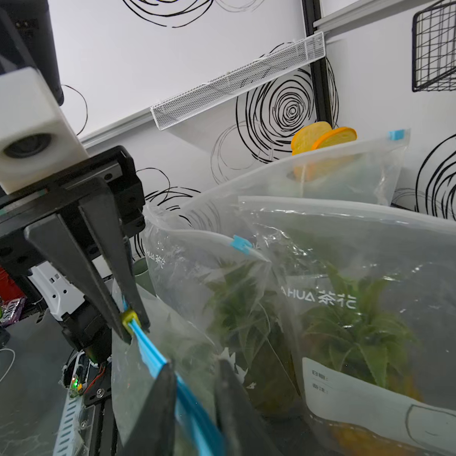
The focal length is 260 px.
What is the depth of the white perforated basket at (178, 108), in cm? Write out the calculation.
Actual size ≈ 46.5 cm
Edges: (154, 119), (324, 42)
Size in pixels = √((324 - 154)² + (119 - 42)²) = 187 px
Depth = focal length · actual size / size in pixels = 260 · 46.5 / 187 = 64.7 cm
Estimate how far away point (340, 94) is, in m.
0.704
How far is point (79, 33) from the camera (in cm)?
59.8
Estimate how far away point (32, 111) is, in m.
0.087
